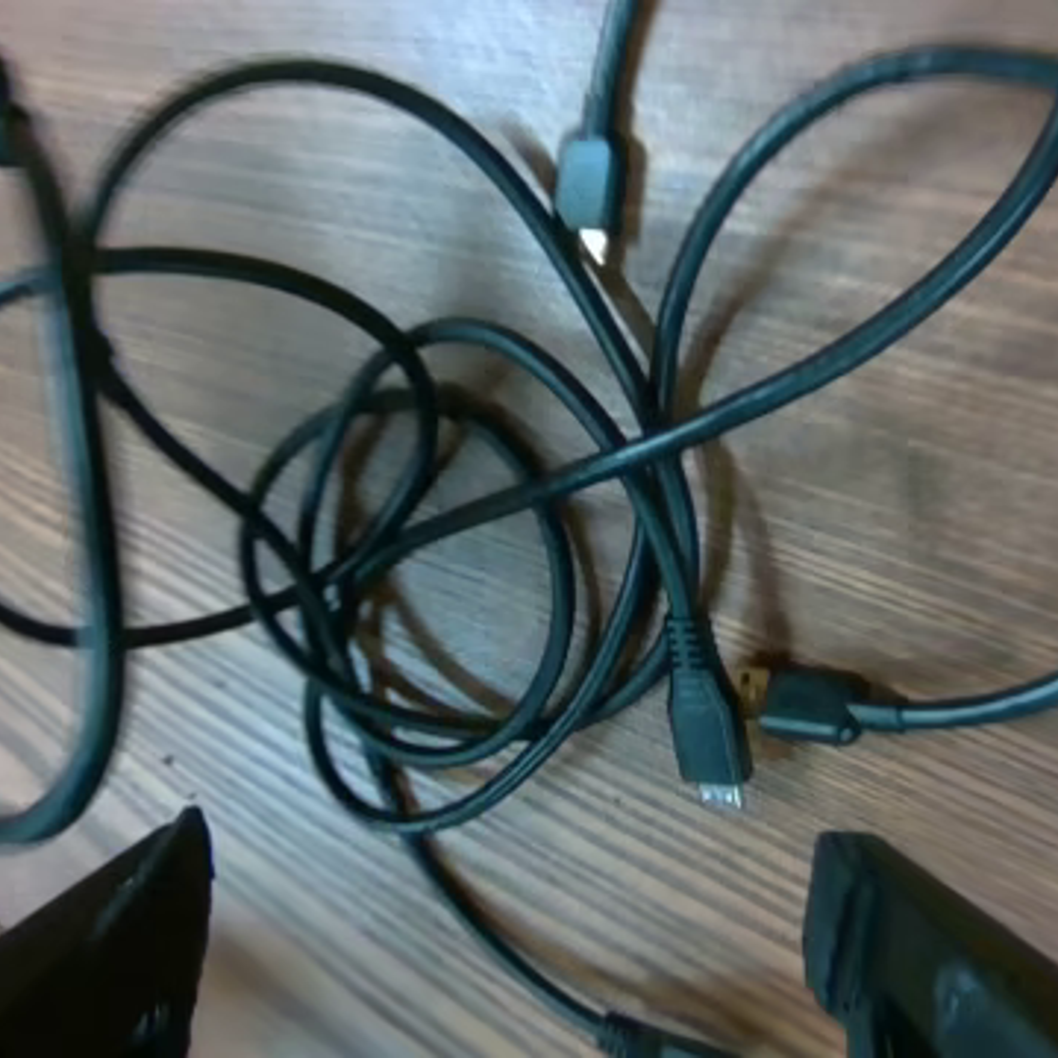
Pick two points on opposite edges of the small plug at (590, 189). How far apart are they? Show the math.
True span: about 2.4 cm
Edge pixels: (586, 250), (594, 136)
Span in pixels = sqrt((594 - 586)^2 + (250 - 136)^2) = 114 px
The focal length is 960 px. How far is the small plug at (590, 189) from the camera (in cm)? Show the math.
Depth = focal length * true span / span in pixels = 960 * 2.4 / 114 = 20.2 cm
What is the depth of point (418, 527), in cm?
24.3
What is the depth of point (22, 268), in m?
0.33
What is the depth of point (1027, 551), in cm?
17.8
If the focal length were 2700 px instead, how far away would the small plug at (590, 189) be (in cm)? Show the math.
Depth = focal length * true span / span in pixels = 2700 * 2.4 / 114 = 56.8 cm
